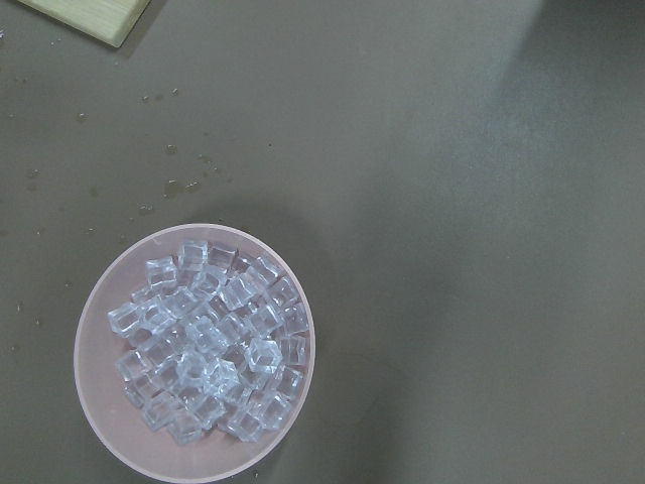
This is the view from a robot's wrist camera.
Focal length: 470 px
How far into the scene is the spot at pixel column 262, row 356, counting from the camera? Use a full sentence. The camera sees the spot at pixel column 262, row 356 at a depth of 393 mm.
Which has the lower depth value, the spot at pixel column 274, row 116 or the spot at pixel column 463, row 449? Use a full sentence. Comparing the spot at pixel column 274, row 116 and the spot at pixel column 463, row 449, the smaller distance from the camera belongs to the spot at pixel column 463, row 449.
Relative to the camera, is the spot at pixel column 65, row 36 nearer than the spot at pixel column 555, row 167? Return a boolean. False
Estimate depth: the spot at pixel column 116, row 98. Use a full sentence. The distance between the lens and the spot at pixel column 116, row 98 is 534 mm.
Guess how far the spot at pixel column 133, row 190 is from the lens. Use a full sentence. The camera is separated from the spot at pixel column 133, row 190 by 507 mm.
